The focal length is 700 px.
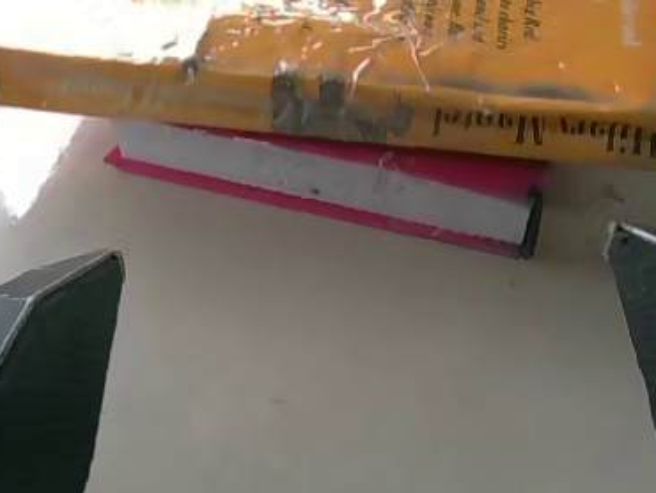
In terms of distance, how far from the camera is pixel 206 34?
0.201 metres

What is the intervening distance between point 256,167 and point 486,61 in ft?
0.279

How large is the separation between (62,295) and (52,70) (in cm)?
14.5

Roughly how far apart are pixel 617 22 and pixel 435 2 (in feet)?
0.169

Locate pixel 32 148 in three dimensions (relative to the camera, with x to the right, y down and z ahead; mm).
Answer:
(-112, -38, 260)

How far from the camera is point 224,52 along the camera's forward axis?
0.641 ft

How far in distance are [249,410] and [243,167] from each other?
0.286ft

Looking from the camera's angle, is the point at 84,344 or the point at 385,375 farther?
the point at 385,375

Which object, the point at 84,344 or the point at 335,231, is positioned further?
the point at 335,231

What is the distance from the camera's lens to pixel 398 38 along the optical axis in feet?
0.643

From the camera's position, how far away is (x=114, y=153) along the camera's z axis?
0.257 m

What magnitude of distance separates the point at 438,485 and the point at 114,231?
133 millimetres

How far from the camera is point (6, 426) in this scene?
0.065m

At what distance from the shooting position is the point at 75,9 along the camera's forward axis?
21.2 cm

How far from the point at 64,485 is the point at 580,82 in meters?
0.158

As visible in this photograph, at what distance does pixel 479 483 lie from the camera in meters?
0.173

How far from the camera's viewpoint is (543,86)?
182mm

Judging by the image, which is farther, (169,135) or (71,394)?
(169,135)

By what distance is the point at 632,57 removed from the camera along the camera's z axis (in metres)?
0.188

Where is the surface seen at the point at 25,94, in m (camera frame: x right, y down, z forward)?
(-0.092, -0.046, 0.209)

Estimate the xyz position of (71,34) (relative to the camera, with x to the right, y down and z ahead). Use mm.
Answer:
(-77, -63, 204)
